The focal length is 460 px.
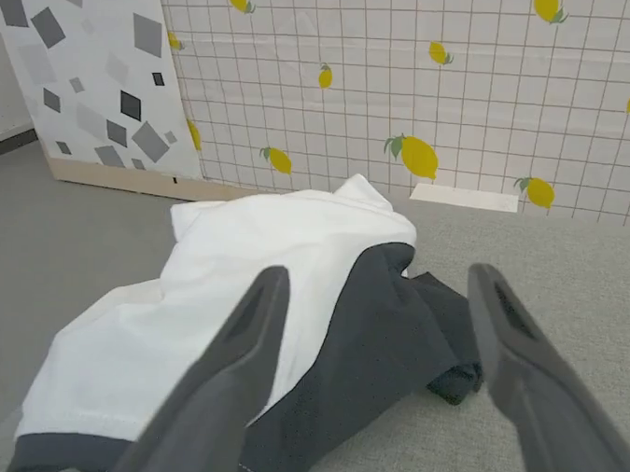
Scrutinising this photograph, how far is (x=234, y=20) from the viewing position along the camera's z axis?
0.985 m

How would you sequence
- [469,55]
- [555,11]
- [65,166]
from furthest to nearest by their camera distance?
[65,166] → [469,55] → [555,11]

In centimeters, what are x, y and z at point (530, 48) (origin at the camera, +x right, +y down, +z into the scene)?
(38.1, -33.6, 78.9)

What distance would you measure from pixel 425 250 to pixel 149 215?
3.466 ft

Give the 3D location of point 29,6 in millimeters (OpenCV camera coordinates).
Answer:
(-686, -555, 1162)

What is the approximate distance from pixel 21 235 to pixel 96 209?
19.4cm

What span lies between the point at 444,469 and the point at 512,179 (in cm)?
81.3

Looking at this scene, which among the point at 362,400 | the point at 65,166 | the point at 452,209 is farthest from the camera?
the point at 65,166

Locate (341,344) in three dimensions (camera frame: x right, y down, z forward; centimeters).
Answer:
(1.4, 5.8, 24.6)

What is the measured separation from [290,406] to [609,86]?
828 mm

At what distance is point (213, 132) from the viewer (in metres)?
1.159

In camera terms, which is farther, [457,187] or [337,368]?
[457,187]

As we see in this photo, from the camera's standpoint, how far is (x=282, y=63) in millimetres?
993

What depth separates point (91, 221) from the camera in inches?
51.26

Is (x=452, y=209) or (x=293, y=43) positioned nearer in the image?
(x=452, y=209)

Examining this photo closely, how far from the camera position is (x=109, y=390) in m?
0.235

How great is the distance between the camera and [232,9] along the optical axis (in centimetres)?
97.3

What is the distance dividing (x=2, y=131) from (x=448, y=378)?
192.6 centimetres

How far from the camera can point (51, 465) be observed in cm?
22.1

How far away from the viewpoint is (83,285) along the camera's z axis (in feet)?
3.457

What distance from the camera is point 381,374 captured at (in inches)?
9.03

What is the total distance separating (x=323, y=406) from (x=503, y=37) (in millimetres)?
790

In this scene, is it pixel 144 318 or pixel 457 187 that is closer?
pixel 144 318
